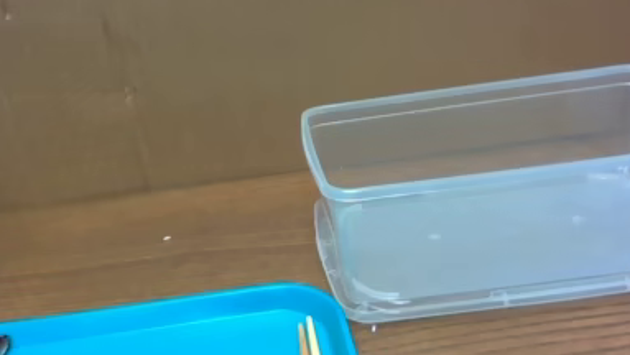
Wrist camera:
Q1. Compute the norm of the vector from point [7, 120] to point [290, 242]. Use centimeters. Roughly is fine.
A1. It's about 36 cm.

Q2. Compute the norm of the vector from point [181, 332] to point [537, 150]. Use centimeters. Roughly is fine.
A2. It's about 37 cm.

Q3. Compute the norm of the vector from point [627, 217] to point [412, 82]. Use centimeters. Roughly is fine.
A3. It's about 29 cm.

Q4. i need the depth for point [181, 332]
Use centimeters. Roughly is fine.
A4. The camera is 38 cm from point [181, 332].

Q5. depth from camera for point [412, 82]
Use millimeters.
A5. About 608 mm.

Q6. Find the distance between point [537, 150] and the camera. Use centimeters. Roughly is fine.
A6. Somewhere near 53 cm.

